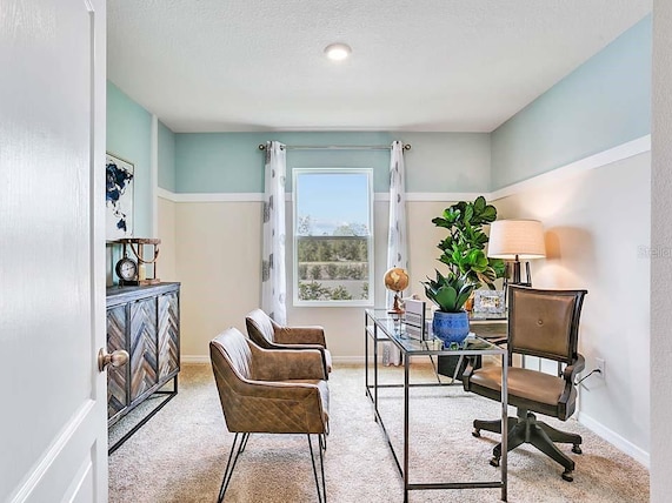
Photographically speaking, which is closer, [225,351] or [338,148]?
[225,351]

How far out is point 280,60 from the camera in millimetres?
2814

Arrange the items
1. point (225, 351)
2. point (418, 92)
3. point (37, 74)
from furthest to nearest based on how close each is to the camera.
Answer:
point (418, 92) > point (225, 351) > point (37, 74)

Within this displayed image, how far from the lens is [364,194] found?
14.9 ft

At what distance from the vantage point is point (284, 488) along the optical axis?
2.12 meters

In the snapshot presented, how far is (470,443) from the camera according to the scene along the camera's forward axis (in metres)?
2.63

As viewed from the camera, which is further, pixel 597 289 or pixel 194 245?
pixel 194 245

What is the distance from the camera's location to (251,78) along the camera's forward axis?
3.09 m

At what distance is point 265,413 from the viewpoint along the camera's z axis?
1.90m

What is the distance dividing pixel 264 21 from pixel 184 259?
284 centimetres

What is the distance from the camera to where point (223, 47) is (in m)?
2.63

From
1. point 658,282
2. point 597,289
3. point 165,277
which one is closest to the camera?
point 658,282

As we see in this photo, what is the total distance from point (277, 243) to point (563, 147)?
2738 mm

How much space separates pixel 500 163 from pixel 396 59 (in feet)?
6.64

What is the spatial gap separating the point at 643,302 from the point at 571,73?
174cm

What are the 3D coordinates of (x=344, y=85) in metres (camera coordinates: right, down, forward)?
(0.06, -1.33, 3.24)

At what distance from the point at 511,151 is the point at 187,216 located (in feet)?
11.3

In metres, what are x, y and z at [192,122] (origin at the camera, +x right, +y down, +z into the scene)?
(-1.47, -1.32, 4.12)

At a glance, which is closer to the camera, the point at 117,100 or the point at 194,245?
the point at 117,100

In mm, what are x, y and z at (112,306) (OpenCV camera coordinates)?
(-1373, 336, 2460)

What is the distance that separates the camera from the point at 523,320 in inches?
108

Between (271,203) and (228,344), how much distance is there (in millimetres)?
2425

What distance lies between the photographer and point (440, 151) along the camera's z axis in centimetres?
454
